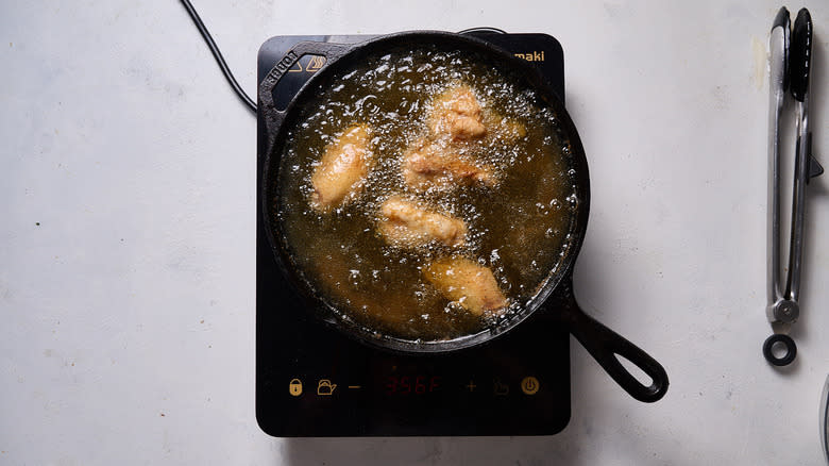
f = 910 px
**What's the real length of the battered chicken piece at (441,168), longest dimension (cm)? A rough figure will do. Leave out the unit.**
8

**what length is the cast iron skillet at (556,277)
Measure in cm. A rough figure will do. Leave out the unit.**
40

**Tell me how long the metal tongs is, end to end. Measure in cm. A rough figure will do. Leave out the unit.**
33

